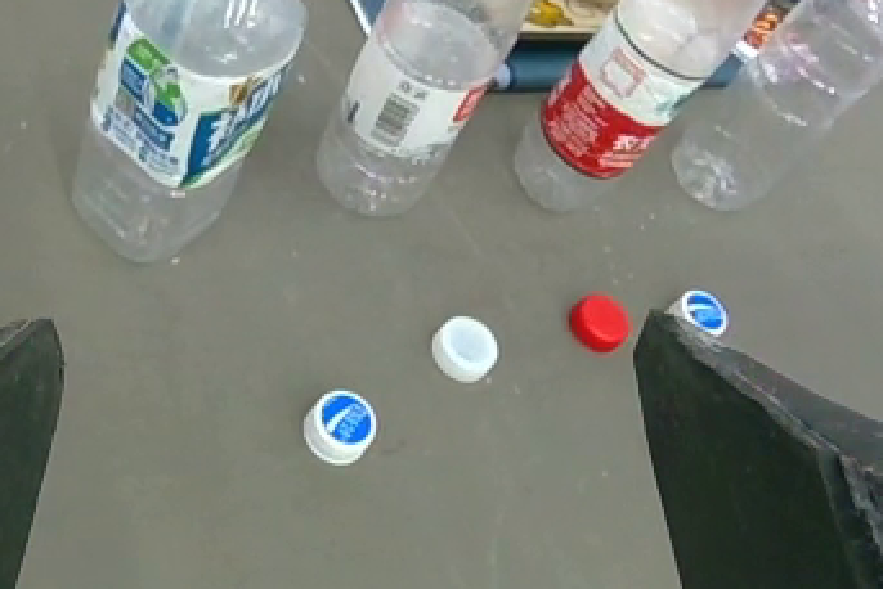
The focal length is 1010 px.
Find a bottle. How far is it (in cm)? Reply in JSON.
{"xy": [212, 16], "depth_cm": 37.7}
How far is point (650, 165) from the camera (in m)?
0.666
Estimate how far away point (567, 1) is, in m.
0.726
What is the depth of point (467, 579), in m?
0.443
